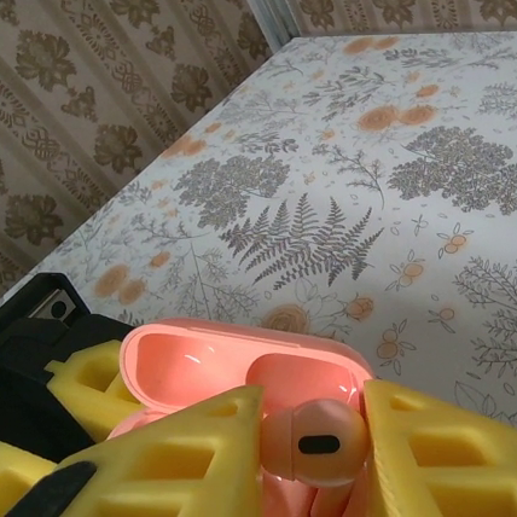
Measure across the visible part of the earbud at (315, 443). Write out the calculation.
Physical size: about 1.4 cm
Edge pixels: (315, 400), (315, 486)
Apparent size = 486 - 400 = 86 px
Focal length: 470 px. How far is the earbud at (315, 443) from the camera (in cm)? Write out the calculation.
Distance from the camera = focal length * physical size / apparent size = 470 * 1.4 / 86 = 7.7 cm
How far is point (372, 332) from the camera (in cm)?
29.8
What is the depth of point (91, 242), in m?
0.531
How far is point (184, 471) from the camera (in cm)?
7.2
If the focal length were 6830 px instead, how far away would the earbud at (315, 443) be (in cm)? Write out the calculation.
Distance from the camera = focal length * physical size / apparent size = 6830 * 1.4 / 86 = 111.2 cm
